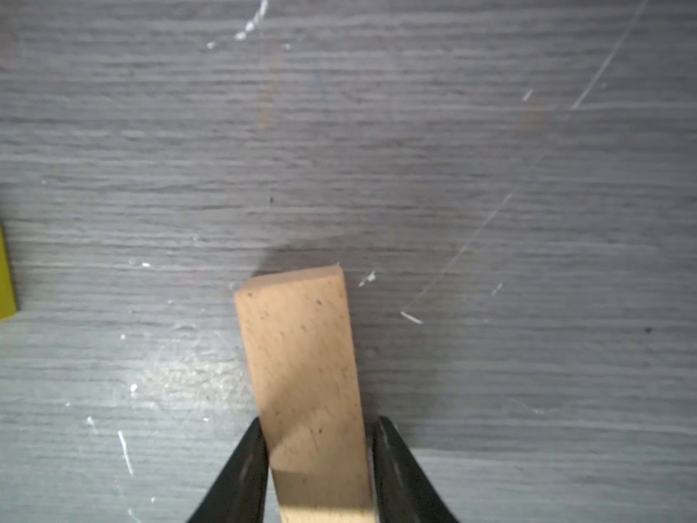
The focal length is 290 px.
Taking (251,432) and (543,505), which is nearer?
(251,432)

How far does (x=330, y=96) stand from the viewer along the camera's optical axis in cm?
8.0

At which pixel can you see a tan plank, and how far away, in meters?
(299, 343), 0.075 meters

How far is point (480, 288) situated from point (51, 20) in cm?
13.9

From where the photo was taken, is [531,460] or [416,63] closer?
[416,63]

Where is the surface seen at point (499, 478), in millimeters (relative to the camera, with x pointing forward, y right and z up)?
(103, 51, -69)

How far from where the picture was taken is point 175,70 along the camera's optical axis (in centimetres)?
7.7

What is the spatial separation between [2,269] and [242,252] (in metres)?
0.077

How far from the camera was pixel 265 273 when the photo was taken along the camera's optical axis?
0.088m

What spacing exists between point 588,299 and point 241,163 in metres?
0.108

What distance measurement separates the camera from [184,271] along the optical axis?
87 millimetres

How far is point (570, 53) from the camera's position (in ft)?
0.262

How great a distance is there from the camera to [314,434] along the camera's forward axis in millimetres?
81

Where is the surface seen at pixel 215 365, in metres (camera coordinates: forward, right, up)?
(0.093, -0.044, -0.032)

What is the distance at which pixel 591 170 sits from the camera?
0.279 feet

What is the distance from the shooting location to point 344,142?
8.2cm

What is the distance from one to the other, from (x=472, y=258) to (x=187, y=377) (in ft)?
0.321
